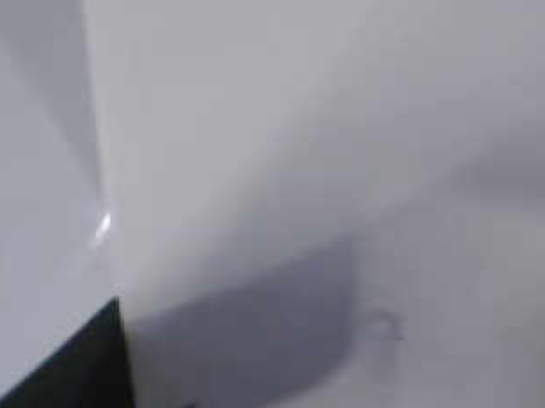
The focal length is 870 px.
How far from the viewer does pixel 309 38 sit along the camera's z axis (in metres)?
0.088

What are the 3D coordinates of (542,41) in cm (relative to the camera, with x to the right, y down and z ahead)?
(2.7, -1.6, 8.5)

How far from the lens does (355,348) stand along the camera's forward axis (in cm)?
10.4

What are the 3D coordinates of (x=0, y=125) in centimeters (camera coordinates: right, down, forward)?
(-4.3, -1.3, 14.7)

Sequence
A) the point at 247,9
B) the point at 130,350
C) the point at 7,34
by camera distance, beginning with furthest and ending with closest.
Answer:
the point at 7,34 > the point at 130,350 > the point at 247,9

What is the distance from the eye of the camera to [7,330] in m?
0.174

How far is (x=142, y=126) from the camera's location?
0.095 metres

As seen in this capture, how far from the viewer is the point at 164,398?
11.1 centimetres

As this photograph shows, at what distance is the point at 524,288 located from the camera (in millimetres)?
98

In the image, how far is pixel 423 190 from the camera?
0.093 m

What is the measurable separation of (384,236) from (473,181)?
12 millimetres

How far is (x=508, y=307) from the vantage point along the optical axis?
9.9cm

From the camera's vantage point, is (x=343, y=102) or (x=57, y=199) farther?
(x=57, y=199)

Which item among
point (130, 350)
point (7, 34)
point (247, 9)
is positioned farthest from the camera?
point (7, 34)

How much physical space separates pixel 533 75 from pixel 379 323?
0.112ft

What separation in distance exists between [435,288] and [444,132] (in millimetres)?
19

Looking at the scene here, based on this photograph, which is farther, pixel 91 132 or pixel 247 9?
pixel 91 132

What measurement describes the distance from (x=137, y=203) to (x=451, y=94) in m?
0.036

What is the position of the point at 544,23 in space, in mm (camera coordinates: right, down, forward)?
(27, -18, 85)

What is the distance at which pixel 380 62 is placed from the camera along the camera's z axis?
8.8cm

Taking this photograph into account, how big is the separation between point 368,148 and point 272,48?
0.015 meters
